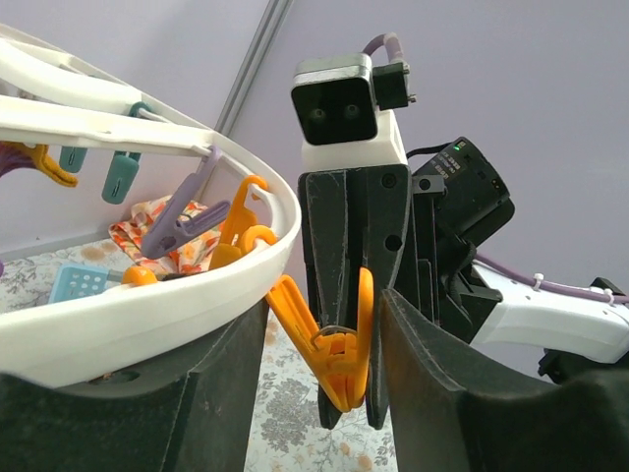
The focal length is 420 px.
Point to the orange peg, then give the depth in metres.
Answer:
(343, 359), 0.146 metres

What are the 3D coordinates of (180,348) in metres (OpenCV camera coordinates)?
(-0.029, 0.024, 0.091)

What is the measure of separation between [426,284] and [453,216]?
88mm

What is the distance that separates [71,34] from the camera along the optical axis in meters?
0.574

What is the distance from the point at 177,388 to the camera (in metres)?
0.064

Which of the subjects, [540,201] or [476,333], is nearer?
[476,333]

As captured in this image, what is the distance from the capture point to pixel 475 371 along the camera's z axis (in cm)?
7.5

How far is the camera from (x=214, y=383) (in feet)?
0.264

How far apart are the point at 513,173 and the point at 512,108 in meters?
0.112

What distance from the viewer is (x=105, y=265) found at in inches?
30.54

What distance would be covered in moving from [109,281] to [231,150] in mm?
521

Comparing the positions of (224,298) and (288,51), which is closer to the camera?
(224,298)

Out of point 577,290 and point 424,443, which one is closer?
point 424,443

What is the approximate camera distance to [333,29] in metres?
0.828

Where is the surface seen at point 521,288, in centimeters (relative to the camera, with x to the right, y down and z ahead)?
(18.3, 4.7, 36.5)

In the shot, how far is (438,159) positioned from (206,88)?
2.235 feet

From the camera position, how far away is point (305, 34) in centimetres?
85.6

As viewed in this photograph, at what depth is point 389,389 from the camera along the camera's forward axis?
117mm
